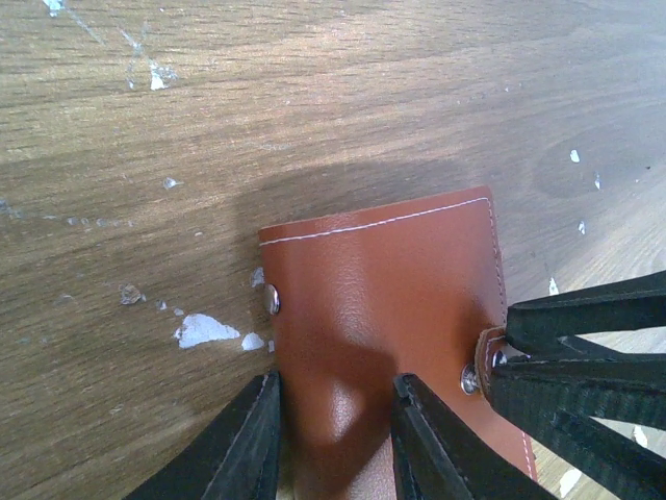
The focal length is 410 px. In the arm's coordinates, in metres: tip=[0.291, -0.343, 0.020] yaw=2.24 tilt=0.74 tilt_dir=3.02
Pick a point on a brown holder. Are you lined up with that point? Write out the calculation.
Brown holder: pixel (391, 289)
Spot straight below the gripper: (334, 400)
Offset right in the picture ≈ 0.011 m
Offset up in the picture ≈ 0.026 m
Picture right, in the arm's axes = (cos(yaw), sin(yaw)) = (cos(2.24), sin(2.24)) = (-0.620, 0.784)
Picture up, in the arm's axes = (-sin(yaw), cos(yaw)) = (-0.784, -0.620)
Move = offset right · picture right + offset up · picture up = 0.011 · (-0.620, 0.784) + 0.026 · (-0.784, -0.620) = (-0.027, -0.007) m
Goal = tip + move = (0.291, -0.343) + (-0.027, -0.007) = (0.264, -0.350) m
Distance to move = √((-0.027)² + (-0.007)²) = 0.028 m
Lined up (within 0.02 m)? 0.028 ≥ 0.02, so no
